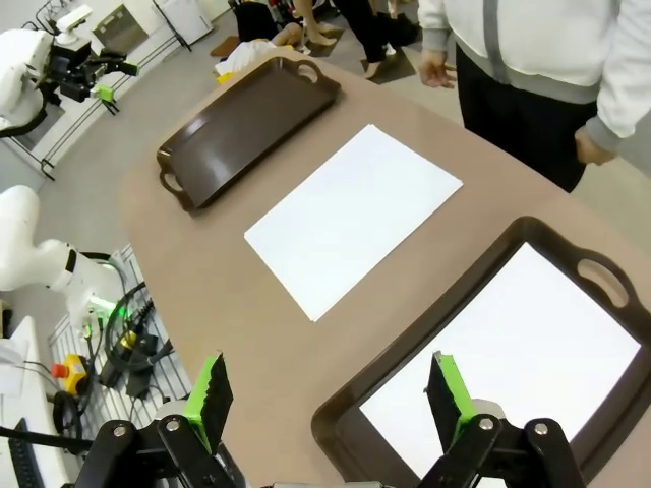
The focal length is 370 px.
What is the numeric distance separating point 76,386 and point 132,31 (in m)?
3.87

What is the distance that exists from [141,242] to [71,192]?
116.39 inches

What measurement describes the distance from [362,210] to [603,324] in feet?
1.24

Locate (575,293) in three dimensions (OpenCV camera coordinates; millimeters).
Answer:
(306, 49, 379)

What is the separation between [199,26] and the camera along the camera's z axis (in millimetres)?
3192

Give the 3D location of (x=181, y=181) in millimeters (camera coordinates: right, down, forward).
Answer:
(-314, -155, 739)

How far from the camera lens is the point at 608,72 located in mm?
380

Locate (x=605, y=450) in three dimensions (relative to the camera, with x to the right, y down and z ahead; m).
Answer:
(0.306, 0.217, 0.274)

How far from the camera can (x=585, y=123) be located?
1.744 ft

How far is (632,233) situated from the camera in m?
1.07

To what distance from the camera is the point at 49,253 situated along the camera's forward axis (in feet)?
2.14

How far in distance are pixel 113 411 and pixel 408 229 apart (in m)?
0.76

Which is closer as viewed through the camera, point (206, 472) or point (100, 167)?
point (206, 472)

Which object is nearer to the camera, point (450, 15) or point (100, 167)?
point (450, 15)

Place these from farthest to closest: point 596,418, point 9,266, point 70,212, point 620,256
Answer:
point 70,212 → point 9,266 → point 620,256 → point 596,418

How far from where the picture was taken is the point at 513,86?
22.58 inches

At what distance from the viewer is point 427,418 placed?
0.38 m

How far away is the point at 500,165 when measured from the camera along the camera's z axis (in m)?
0.50

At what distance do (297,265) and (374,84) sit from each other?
0.41 metres

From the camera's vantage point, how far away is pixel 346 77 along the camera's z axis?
0.72 meters

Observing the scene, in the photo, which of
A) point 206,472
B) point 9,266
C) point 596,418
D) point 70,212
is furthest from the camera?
point 70,212

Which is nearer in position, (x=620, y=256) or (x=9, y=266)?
(x=620, y=256)

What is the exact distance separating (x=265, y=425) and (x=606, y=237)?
528mm
